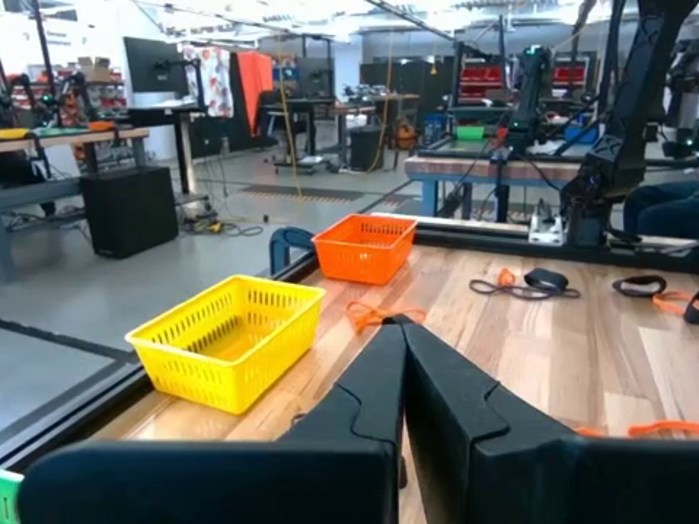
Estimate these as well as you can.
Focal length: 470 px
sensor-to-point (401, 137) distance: 5.3 metres
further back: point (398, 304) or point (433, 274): Point (433, 274)
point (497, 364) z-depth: 0.4 metres
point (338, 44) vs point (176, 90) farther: Point (338, 44)
